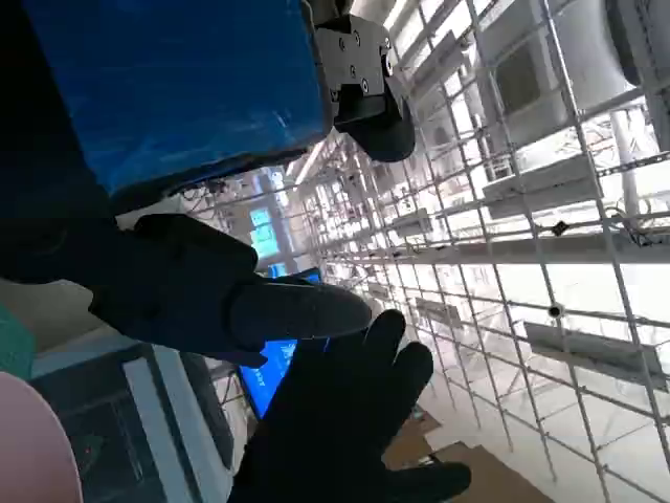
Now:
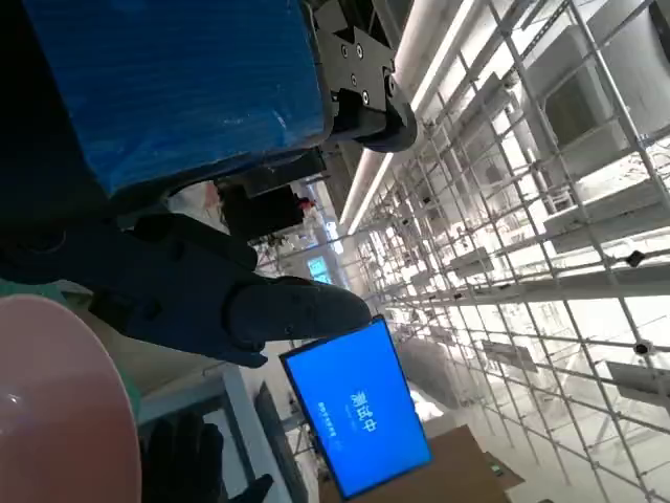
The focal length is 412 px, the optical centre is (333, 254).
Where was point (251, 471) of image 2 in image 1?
[174, 421]
